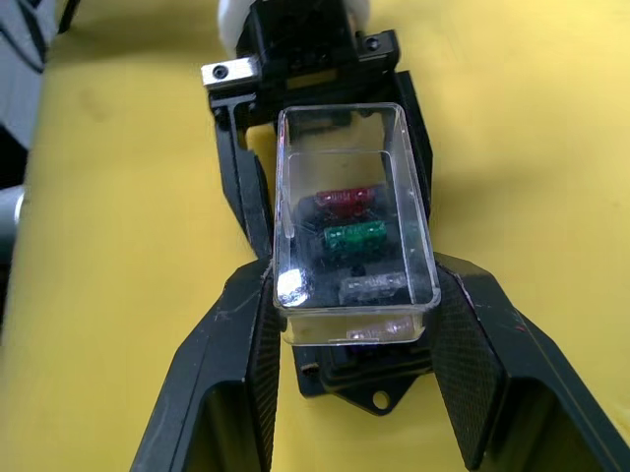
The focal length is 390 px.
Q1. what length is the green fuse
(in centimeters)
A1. 1.6cm

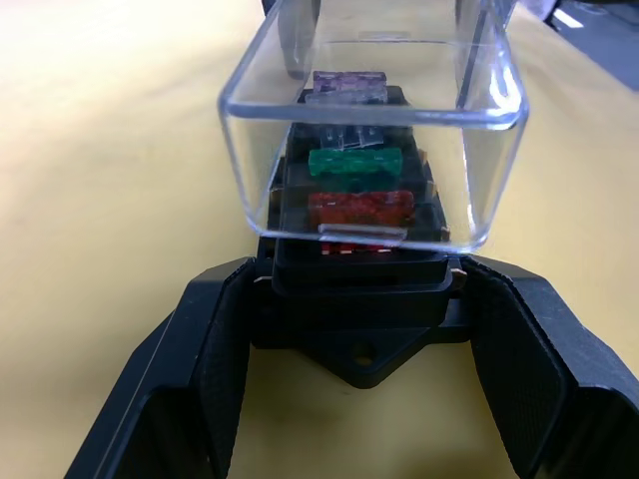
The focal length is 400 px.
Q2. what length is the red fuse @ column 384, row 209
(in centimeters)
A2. 2.1cm

